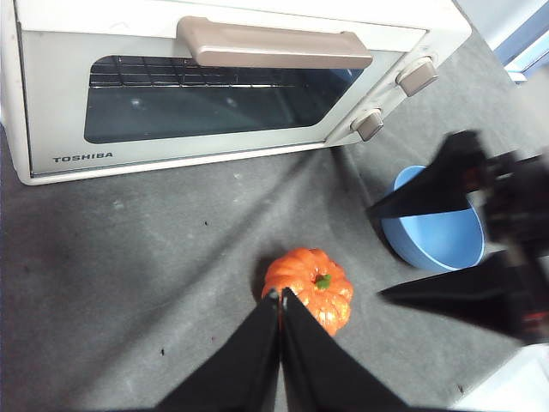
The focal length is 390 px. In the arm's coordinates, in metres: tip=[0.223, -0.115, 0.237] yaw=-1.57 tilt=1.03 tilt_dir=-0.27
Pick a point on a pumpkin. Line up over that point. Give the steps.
Pumpkin: at (310, 287)
Spot straight below the gripper: (164, 397)
Gap right in the picture ≈ 0.104 m
Gap up in the picture ≈ 0.086 m
Picture right, in the arm's axes = (cos(yaw), sin(yaw)) = (cos(-1.57), sin(-1.57)) = (0.001, -1.000)
Picture up, in the arm's axes = (-sin(yaw), cos(yaw)) = (1.000, 0.001)
Move = gap right × picture right + gap up × picture up = 0.104 × (0.001, -1.000) + 0.086 × (1.000, 0.001) = (0.086, -0.104) m
Goal = tip + move = (0.223, -0.115) + (0.086, -0.104) = (0.309, -0.219) m
Distance to move = √(0.086² + (-0.104)²) = 0.135 m
Lined up already (within 0.02 m)? 0.135 ≥ 0.02, so no
